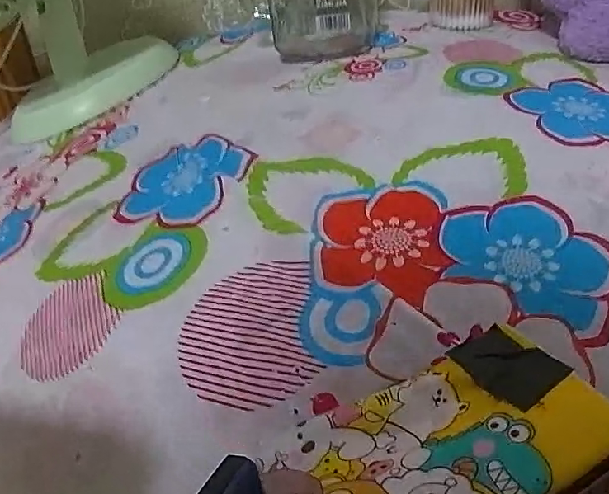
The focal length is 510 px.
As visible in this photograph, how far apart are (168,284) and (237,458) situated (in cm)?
10.4

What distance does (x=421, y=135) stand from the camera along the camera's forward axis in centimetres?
24.8

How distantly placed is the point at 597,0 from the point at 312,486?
0.35 meters

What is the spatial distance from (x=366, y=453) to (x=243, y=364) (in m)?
0.07

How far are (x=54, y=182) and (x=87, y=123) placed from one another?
9.0 cm

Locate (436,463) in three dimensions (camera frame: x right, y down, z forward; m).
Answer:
(0.025, 0.043, 0.091)

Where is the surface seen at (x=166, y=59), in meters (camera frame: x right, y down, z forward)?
(-0.132, -0.167, 0.425)

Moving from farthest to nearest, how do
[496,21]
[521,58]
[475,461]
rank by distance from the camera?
1. [496,21]
2. [521,58]
3. [475,461]

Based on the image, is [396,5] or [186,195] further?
[396,5]

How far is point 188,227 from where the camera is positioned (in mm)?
226

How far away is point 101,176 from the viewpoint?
291 mm

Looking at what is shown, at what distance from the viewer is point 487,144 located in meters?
0.23

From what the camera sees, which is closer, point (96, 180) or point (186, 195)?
point (186, 195)

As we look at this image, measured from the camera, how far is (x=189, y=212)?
23.6 cm

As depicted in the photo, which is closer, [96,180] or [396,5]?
[96,180]

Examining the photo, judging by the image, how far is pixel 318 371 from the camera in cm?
15.1

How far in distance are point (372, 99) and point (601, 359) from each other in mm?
207

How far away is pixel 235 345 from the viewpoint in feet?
0.55

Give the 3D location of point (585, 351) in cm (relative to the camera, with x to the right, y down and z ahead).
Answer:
(8.4, 3.1, 13.4)

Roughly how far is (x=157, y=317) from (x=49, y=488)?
0.244ft

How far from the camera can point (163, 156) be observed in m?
0.29

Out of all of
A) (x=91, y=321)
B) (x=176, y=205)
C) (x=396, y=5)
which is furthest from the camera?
(x=396, y=5)

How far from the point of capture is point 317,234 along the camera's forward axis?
0.20 m
